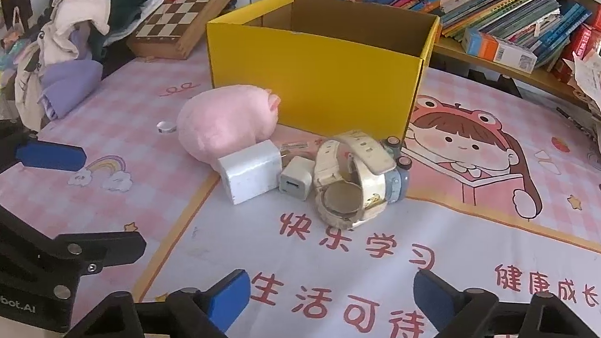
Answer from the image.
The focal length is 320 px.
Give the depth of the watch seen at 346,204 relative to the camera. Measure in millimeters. Roughly 271mm.
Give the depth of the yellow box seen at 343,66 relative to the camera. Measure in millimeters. Roughly 284mm.
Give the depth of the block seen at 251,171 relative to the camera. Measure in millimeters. Roughly 261mm.
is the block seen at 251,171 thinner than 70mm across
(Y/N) Y.
